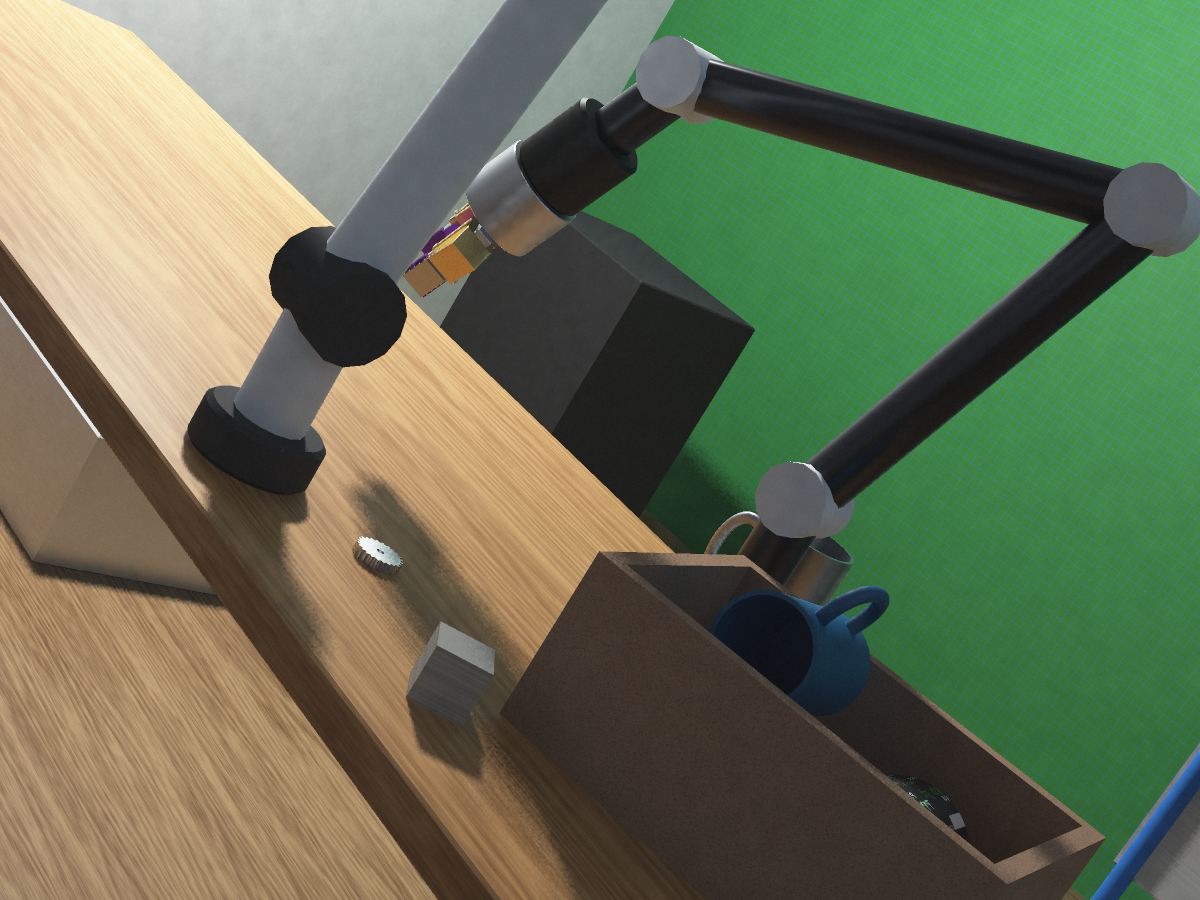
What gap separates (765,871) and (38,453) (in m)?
2.147

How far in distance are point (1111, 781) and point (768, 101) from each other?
126.67 inches

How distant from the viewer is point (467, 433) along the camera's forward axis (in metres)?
1.621

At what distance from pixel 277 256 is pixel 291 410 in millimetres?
104

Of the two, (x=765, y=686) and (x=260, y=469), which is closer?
(x=765, y=686)

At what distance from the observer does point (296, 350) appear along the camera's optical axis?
121.6cm

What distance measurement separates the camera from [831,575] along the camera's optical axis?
142.5 centimetres

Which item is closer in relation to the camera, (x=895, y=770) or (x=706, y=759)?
(x=706, y=759)

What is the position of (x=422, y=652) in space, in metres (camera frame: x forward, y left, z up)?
(1.092, 0.106, -0.120)

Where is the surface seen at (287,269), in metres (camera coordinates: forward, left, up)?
(1.220, 0.208, 0.120)

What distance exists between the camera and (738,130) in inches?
201.91

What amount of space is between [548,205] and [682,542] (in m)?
3.662

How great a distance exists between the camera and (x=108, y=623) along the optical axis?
282.2 cm

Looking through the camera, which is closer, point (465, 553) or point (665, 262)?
point (465, 553)

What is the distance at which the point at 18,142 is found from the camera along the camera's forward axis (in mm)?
1674

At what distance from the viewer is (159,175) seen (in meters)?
1.849

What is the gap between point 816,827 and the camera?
39.67 inches

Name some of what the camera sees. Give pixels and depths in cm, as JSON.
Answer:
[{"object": "gear", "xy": [377, 556], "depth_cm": 121.5}]
